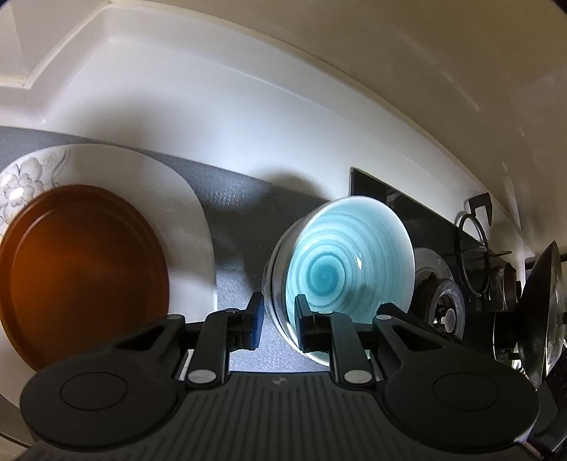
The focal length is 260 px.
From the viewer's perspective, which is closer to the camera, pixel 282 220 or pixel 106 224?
pixel 106 224

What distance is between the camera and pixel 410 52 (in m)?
0.216

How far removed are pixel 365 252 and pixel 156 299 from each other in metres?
0.164

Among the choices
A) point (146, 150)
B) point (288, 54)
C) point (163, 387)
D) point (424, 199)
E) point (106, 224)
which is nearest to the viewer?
point (163, 387)

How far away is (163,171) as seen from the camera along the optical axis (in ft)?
0.606

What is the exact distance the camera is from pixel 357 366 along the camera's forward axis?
64mm

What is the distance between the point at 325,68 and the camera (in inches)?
10.49

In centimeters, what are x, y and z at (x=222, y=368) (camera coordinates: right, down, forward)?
(-1.6, 3.6, 6.4)

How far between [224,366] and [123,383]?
2.9 cm

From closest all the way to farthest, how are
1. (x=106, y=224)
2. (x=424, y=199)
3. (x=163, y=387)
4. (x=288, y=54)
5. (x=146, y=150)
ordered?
(x=163, y=387)
(x=106, y=224)
(x=146, y=150)
(x=288, y=54)
(x=424, y=199)

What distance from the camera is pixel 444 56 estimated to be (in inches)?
8.02

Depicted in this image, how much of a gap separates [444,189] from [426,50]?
279 mm

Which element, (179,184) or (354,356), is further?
(179,184)

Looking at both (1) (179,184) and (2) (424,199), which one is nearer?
(1) (179,184)

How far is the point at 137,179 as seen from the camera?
17.8 centimetres

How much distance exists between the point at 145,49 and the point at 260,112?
171 millimetres

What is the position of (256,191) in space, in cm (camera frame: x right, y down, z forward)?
(-2.3, -4.4, 24.7)

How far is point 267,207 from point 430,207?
292 millimetres

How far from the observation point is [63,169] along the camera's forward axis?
0.148 m

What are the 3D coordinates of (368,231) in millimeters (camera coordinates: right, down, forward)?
(65, -5, 187)

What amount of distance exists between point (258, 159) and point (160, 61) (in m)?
0.174

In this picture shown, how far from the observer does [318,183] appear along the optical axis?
0.288 m

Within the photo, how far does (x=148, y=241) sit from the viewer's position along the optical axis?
0.182 metres
